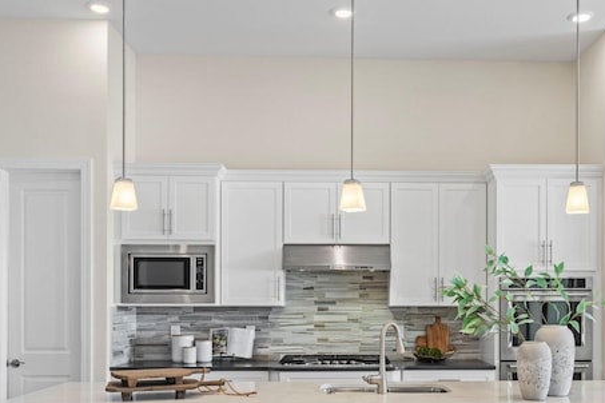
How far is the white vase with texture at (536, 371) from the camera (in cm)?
342.8
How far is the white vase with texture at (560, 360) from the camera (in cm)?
354.1
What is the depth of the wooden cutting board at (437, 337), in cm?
577.0
